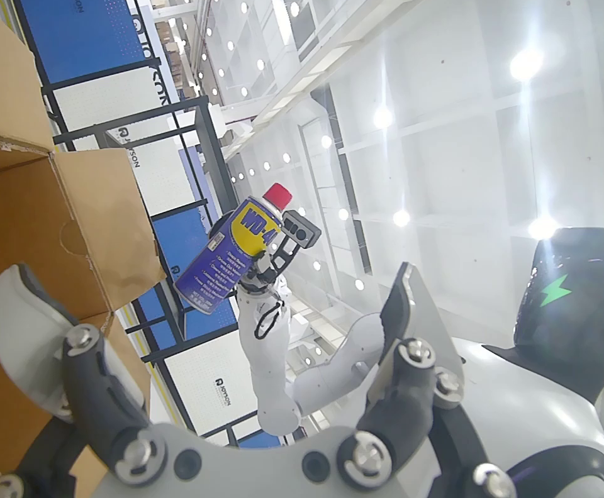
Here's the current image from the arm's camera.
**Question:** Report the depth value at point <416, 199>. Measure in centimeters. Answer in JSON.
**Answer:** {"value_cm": 513}

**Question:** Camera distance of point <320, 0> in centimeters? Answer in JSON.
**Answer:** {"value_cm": 503}

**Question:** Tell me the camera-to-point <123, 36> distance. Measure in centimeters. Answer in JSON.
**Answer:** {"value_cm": 239}

